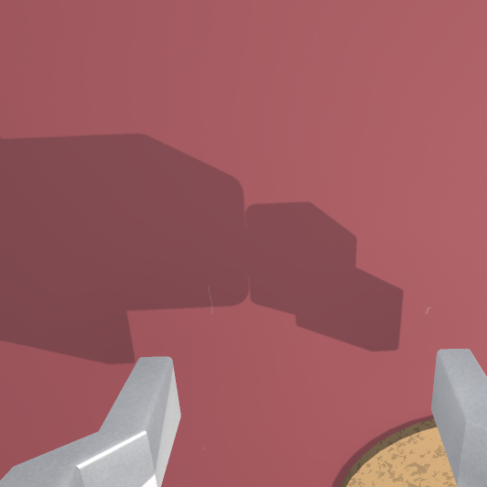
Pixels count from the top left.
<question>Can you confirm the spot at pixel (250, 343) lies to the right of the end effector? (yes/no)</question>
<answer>No</answer>
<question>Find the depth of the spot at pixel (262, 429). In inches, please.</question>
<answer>Approx. 7.3 inches</answer>
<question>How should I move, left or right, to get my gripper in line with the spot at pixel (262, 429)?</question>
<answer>Left</answer>
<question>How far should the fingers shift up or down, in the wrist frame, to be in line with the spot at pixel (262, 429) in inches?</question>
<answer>1.4 inches down</answer>
